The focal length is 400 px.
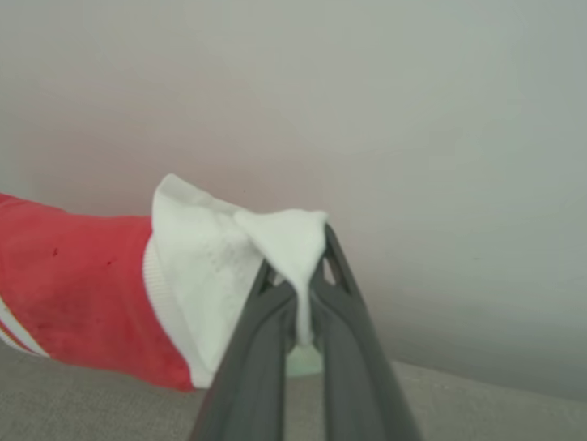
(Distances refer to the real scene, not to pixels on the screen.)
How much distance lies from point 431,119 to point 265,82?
0.114 m

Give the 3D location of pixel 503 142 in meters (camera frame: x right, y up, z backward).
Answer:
(0.141, 0.053, -0.262)

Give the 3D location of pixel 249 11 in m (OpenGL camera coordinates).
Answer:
(-0.027, 0.128, -0.238)

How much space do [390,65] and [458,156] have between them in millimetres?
82

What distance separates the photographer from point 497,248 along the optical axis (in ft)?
1.063

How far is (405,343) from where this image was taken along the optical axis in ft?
1.409

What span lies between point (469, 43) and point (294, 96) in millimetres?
113

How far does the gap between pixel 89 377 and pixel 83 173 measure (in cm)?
19.7

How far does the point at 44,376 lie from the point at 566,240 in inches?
14.84

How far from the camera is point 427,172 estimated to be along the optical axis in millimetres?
289

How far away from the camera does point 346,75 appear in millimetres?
253

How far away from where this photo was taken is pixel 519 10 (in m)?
0.209

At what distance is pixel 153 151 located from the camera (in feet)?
1.073

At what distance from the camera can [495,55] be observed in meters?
0.226

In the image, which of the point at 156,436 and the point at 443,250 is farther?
the point at 443,250

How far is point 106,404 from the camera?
0.737 ft

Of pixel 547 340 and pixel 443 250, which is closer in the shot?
pixel 443 250

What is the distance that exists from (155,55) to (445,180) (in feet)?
0.736

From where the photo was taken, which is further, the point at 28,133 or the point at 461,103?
the point at 28,133

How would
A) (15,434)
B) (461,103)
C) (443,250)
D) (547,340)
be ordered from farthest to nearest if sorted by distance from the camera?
1. (547,340)
2. (443,250)
3. (461,103)
4. (15,434)

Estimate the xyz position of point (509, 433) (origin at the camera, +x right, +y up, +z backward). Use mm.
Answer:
(123, -121, -222)

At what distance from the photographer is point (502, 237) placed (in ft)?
1.036

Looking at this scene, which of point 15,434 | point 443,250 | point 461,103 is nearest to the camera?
point 15,434
